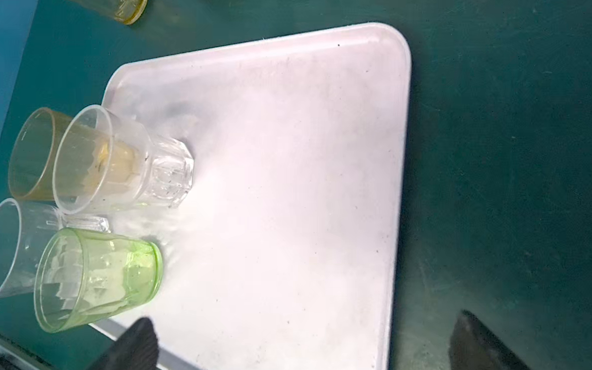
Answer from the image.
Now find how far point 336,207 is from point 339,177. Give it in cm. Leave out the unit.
2.0
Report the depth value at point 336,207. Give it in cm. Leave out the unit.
25.0
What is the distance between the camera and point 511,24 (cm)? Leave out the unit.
20.5
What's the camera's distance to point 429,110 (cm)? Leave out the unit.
22.5
